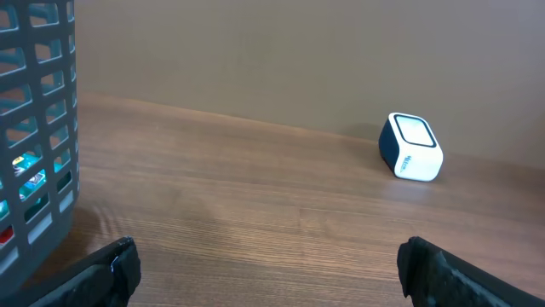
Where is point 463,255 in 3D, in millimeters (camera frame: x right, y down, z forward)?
(258, 137, 371)

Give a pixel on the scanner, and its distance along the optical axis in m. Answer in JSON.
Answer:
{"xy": [411, 147], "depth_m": 0.503}

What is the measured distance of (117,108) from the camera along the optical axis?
0.55 metres

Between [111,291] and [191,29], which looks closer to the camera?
[111,291]

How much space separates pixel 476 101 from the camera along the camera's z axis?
610mm

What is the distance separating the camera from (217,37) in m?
0.55

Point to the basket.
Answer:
(35,128)

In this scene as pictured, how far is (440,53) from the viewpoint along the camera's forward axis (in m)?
0.56

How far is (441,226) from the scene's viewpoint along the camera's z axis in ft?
1.37

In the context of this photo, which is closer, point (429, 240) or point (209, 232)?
point (209, 232)

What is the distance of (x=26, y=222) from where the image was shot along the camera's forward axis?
0.20 meters

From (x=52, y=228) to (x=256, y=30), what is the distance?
0.46 metres

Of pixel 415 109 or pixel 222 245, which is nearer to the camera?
pixel 222 245

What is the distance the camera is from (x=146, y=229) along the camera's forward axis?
30.8 centimetres

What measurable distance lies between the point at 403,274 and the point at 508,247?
1.450ft

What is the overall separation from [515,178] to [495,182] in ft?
0.27

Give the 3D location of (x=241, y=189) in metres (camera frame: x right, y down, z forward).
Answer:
(-0.047, 0.052, 0.404)

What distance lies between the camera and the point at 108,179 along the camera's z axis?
368mm

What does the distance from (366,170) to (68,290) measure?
51.1cm
